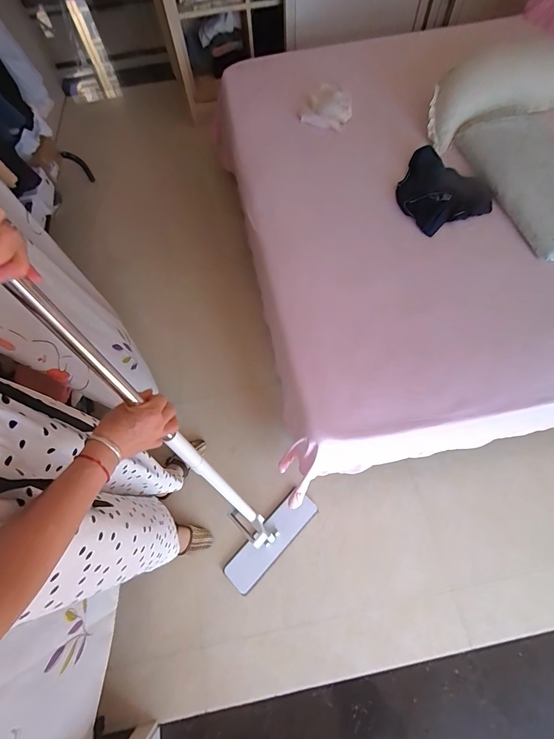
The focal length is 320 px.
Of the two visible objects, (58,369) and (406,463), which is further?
(406,463)

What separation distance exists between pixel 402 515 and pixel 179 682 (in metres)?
0.834

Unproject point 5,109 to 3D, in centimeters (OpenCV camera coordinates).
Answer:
(-92.2, -88.4, 110.3)

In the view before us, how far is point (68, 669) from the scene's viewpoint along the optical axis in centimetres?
70.8

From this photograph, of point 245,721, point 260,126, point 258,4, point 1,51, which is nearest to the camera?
point 245,721

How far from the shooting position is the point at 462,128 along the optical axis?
3.843ft

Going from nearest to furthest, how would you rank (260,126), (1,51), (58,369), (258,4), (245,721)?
(58,369) < (245,721) < (1,51) < (260,126) < (258,4)

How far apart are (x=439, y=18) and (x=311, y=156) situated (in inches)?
58.69

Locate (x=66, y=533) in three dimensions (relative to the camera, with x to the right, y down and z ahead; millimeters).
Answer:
(-210, 164, 324)

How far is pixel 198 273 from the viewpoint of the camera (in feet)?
7.110

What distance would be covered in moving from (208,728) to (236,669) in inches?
6.33

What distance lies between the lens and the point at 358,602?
1.003 m

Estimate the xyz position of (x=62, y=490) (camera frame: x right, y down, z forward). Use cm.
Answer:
(-23.6, 13.3, 35.6)

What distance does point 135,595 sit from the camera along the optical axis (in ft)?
3.294

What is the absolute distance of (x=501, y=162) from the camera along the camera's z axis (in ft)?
3.764

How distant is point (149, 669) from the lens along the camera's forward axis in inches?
37.49

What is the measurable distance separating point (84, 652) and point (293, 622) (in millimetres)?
562

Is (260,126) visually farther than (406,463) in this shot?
Yes

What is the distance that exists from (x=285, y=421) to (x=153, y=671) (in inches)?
33.20

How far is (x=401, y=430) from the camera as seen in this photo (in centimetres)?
78.3

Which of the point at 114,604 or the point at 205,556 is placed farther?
the point at 205,556

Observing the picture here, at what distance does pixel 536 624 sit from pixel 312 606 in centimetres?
66.9

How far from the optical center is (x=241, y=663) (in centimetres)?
94.7
